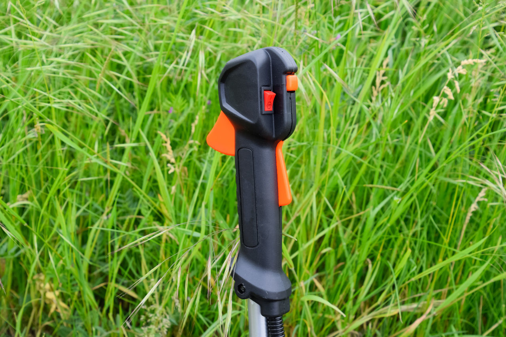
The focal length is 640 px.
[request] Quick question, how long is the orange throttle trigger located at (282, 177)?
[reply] 4.9 centimeters
